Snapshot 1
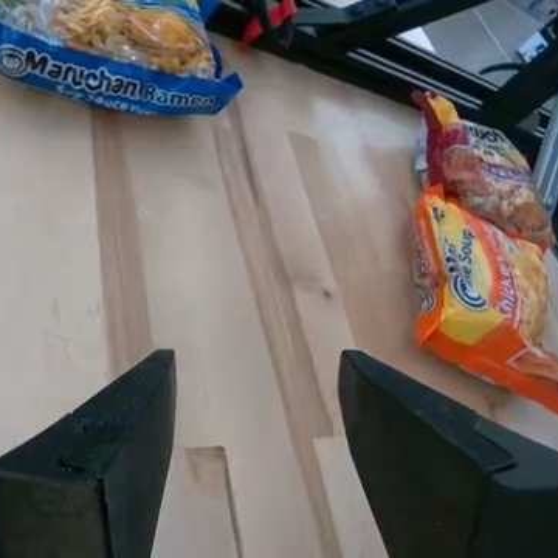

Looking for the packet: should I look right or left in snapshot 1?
Left.
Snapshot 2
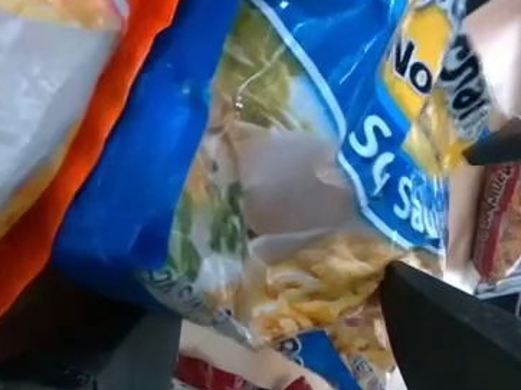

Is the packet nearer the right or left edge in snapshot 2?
Right.
